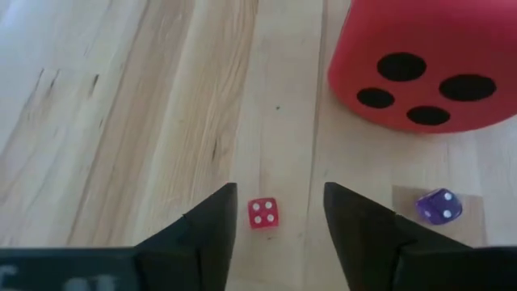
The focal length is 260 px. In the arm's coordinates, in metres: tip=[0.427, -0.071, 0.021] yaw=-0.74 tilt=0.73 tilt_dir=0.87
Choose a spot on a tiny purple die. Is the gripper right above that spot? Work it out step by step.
Tiny purple die: at (439, 206)
Going straight down, the gripper lands at: (281, 205)
Error right in the picture ~ 0.073 m
Error up in the picture ~ -0.003 m
Picture right, in the arm's axes = (cos(yaw), sin(yaw)) = (cos(-0.74), sin(-0.74)) = (0.738, -0.674)
Picture up, in the arm's axes = (-sin(yaw), cos(yaw)) = (0.674, 0.738)
Move = error right * picture right + error up * picture up = 0.073 * (0.738, -0.674) + (-0.003) * (0.674, 0.738) = (0.052, -0.051) m
New position = tip + move = (0.427, -0.071) + (0.052, -0.051) = (0.479, -0.122) m
Distance to move = sqrt(0.052**2 + (-0.051)**2) = 0.073 m
Lined up (within 0.02 m)? 0.073 >= 0.02, so no
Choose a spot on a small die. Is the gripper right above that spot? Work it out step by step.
Small die: at (262, 208)
Going straight down, the gripper lands at: (281, 205)
Error right in the picture ~ -0.009 m
Error up in the picture ~ -0.005 m
Picture right, in the arm's axes = (cos(yaw), sin(yaw)) = (cos(-0.74), sin(-0.74)) = (0.738, -0.674)
Picture up, in the arm's axes = (-sin(yaw), cos(yaw)) = (0.674, 0.738)
Move = error right * picture right + error up * picture up = -0.009 * (0.738, -0.674) + (-0.005) * (0.674, 0.738) = (-0.010, 0.002) m
New position = tip + move = (0.427, -0.071) + (-0.010, 0.002) = (0.417, -0.069) m
Distance to move = sqrt((-0.010)**2 + 0.002**2) = 0.010 m
Lined up (within 0.02 m)? 0.010 < 0.02, so yes
